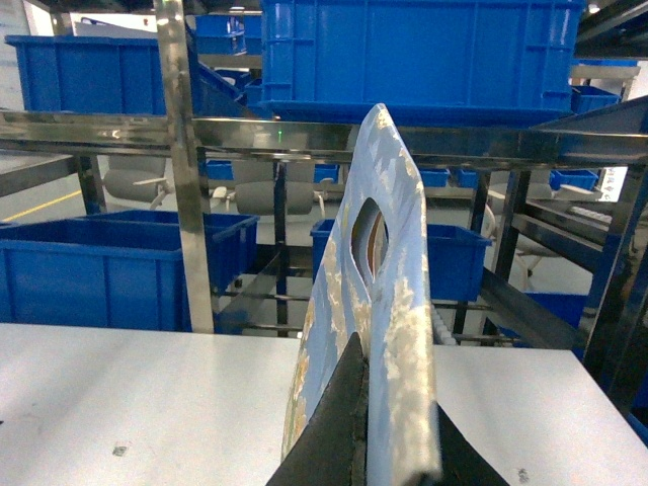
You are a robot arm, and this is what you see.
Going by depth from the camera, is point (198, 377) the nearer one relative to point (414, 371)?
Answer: No
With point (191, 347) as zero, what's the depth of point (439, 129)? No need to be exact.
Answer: -125 millimetres
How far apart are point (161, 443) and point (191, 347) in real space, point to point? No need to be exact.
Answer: 186 millimetres
